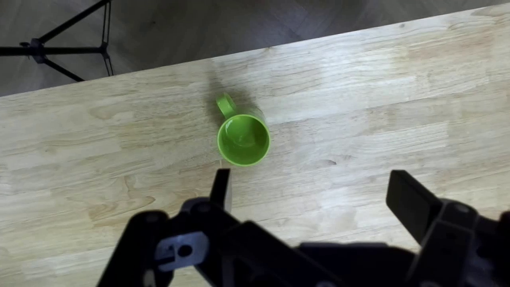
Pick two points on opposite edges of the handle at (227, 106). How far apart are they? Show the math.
True size ≈ 3.8 cm
Opposite edges: (220, 95), (233, 115)
Apparent size = sqrt((233 - 220)^2 + (115 - 95)^2) = 24 px
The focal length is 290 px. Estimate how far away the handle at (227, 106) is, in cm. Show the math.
Depth = focal length * true size / apparent size = 290 * 3.8 / 24 = 45.9 cm
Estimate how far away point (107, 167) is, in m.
0.573
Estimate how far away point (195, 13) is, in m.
1.128
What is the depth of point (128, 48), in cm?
116.5
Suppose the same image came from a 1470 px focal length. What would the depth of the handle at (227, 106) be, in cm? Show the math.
Depth = focal length * true size / apparent size = 1470 * 3.8 / 24 = 232.8 cm
